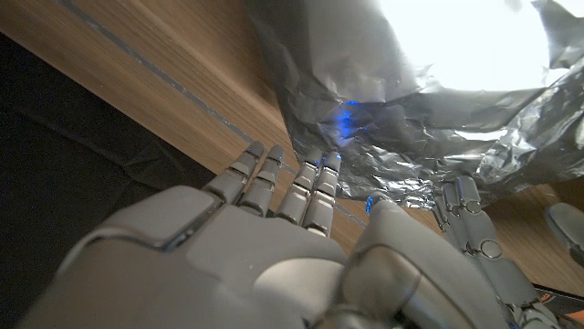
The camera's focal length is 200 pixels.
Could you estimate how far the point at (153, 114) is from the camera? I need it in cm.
39.0 centimeters.
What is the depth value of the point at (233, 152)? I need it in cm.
37.6 centimeters.
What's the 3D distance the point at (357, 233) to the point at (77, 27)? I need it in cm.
55.1 centimeters.
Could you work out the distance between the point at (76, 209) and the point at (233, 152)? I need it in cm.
33.3 centimeters.
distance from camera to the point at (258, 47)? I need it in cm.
17.7 centimeters.
